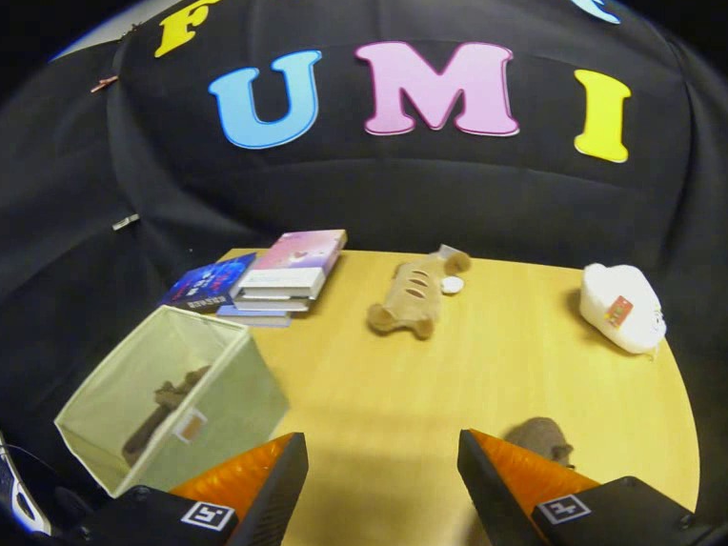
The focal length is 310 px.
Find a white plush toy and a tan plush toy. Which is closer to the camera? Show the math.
White plush toy: pixel (618, 301), depth ≈ 37.6 cm
Tan plush toy: pixel (415, 294), depth ≈ 52.2 cm
Comparison: 37.6 < 52.2
Answer: white plush toy
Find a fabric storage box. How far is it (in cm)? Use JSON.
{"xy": [229, 414], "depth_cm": 29.9}
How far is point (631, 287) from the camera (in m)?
0.38
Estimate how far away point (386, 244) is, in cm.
84.0
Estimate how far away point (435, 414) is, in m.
0.40
